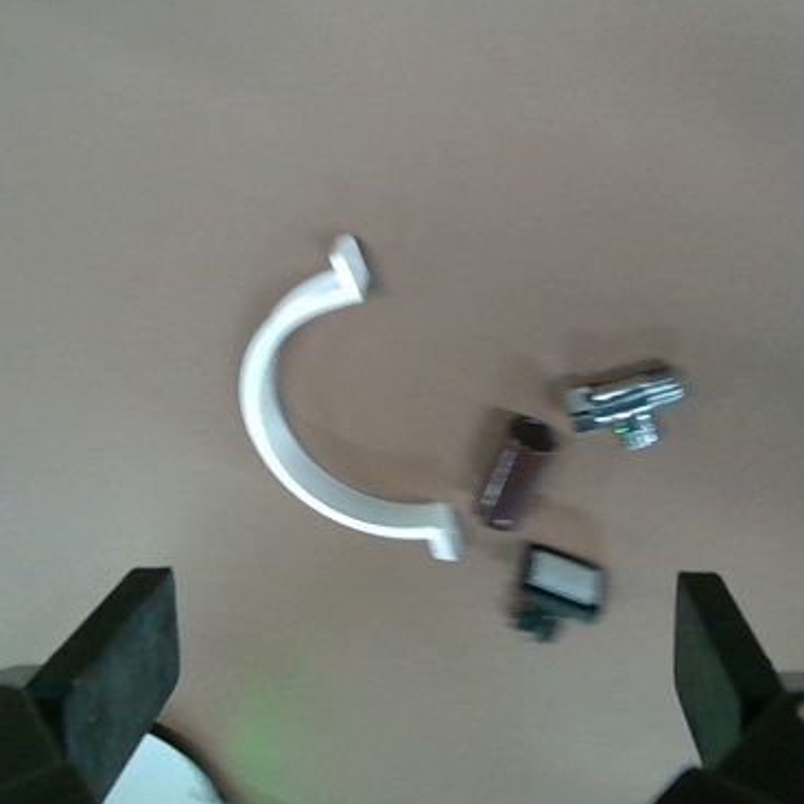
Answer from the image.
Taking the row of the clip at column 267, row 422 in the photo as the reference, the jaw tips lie below it.
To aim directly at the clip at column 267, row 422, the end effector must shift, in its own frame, down.
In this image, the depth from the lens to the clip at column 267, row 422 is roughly 480mm.
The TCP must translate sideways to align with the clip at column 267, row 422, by 110mm to the left.
